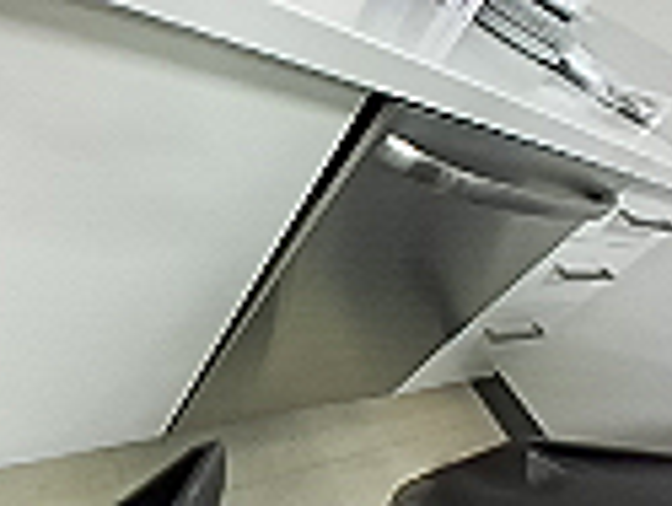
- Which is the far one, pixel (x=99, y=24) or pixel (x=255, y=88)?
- pixel (x=255, y=88)
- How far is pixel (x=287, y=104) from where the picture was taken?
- 460 millimetres
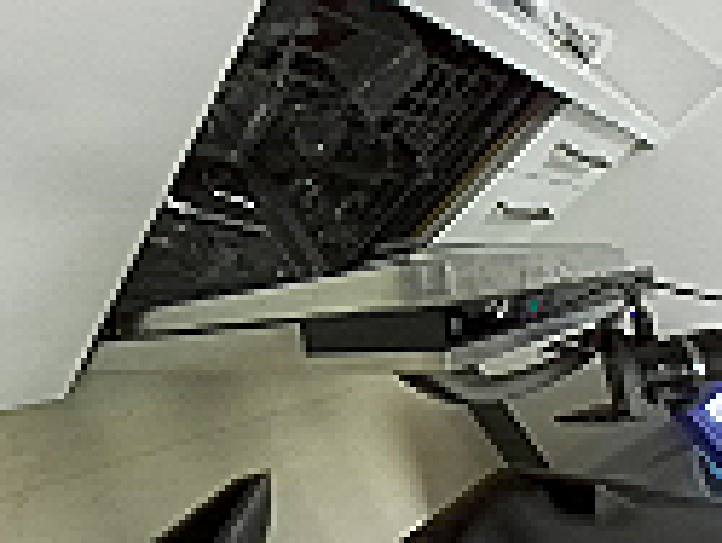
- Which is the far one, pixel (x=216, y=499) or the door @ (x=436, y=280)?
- the door @ (x=436, y=280)
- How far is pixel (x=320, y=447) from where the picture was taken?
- 1200 millimetres
